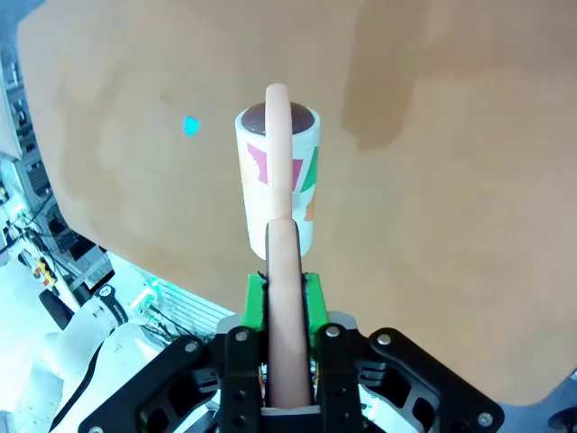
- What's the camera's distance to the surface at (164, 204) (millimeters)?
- 496 millimeters
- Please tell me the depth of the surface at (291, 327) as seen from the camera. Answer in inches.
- 4.7 inches
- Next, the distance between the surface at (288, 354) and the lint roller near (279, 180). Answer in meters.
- 0.078 meters
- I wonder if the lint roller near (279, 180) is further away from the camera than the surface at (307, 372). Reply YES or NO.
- YES
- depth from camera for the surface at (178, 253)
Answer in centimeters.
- 55.4 centimeters
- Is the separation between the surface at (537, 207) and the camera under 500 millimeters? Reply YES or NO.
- YES
